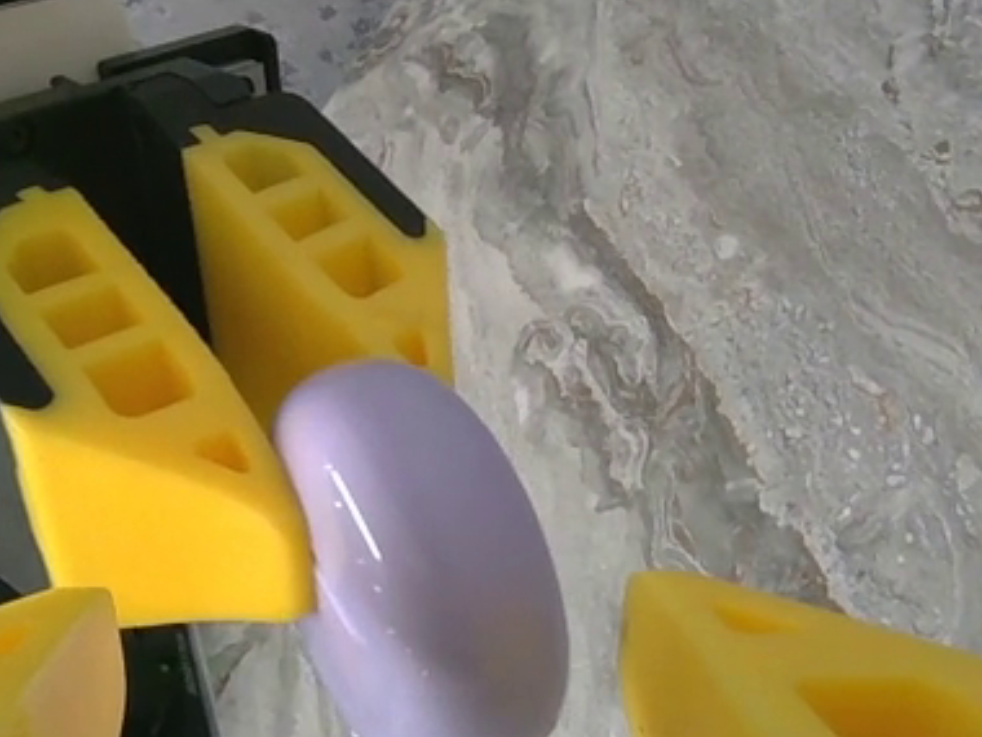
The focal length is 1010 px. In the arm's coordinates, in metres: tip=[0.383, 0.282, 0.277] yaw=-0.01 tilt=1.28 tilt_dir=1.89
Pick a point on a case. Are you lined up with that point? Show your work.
Case: pixel (419, 565)
Where the gripper would land if it went straight down: (436, 643)
Error right in the picture ≈ 0.002 m
Error up in the picture ≈ 0.007 m
Picture right, in the arm's axes = (cos(yaw), sin(yaw)) = (cos(-0.01), sin(-0.01)) = (1.000, -0.010)
Picture up, in the arm's axes = (-sin(yaw), cos(yaw)) = (0.010, 1.000)
Move = error right × picture right + error up × picture up = 0.002 × (1.000, -0.010) + 0.007 × (0.010, 1.000) = (0.002, 0.007) m
New position = tip + move = (0.383, 0.282) + (0.002, 0.007) = (0.385, 0.289) m
Length of the move = √(0.002² + 0.007²) = 0.007 m
Lined up (within 0.02 m)? 0.007 < 0.02, so yes
